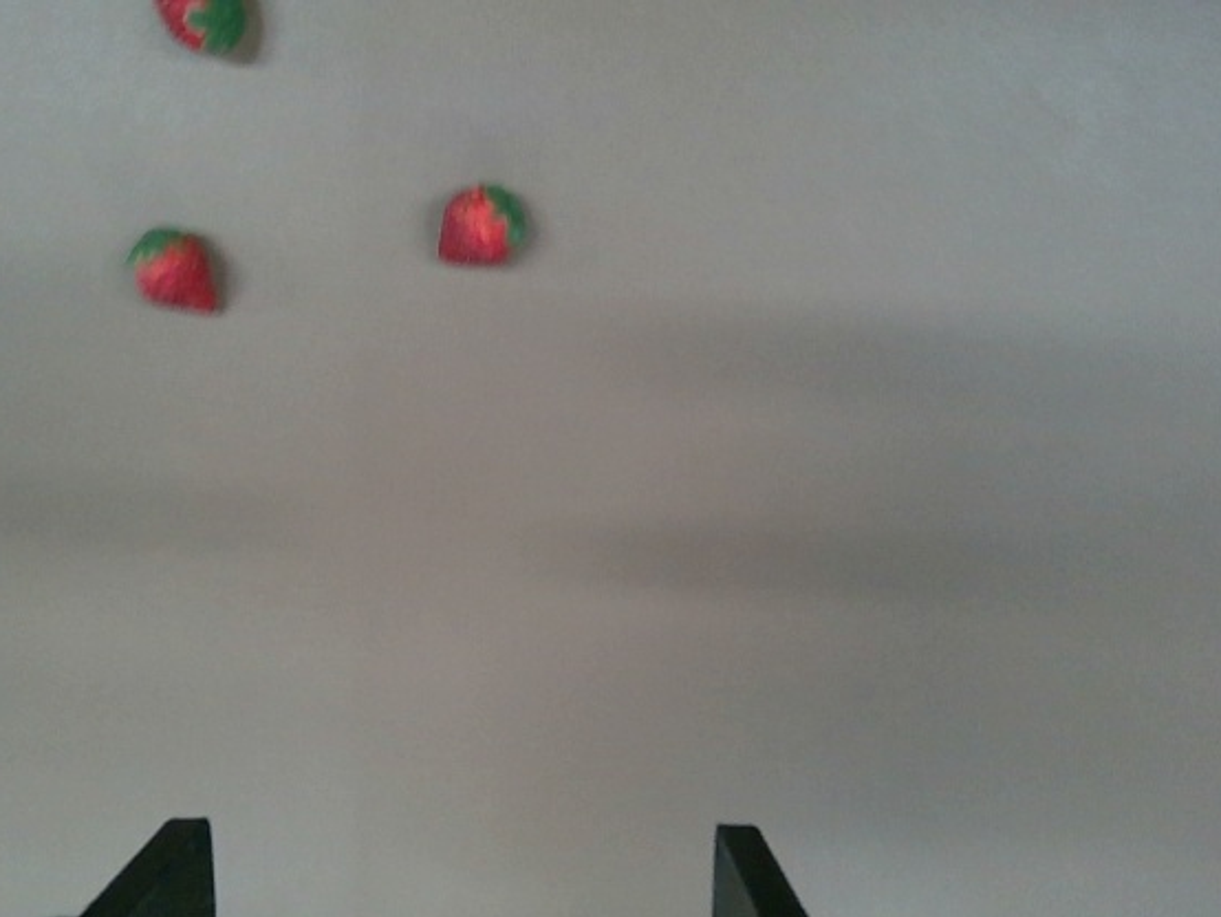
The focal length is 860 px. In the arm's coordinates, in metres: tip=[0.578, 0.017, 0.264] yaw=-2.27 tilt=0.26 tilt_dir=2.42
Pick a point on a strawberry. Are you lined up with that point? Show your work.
Strawberry: at (485, 221)
Spot straight below the gripper: (503, 451)
Gap right in the picture ≈ -0.004 m
Gap up in the picture ≈ 0.105 m
Picture right, in the arm's axes = (cos(yaw), sin(yaw)) = (cos(-2.27), sin(-2.27)) = (-0.644, -0.765)
Picture up, in the arm's axes = (-sin(yaw), cos(yaw)) = (0.765, -0.644)
Move = gap right × picture right + gap up × picture up = -0.004 × (-0.644, -0.765) + 0.105 × (0.765, -0.644) = (0.083, -0.065) m
Target = tip + move = (0.578, 0.017) + (0.083, -0.065) = (0.661, -0.048) m
Distance to move = √(0.083² + (-0.065)²) = 0.105 m
Lined up (within 0.02 m)? 0.105 ≥ 0.02, so no
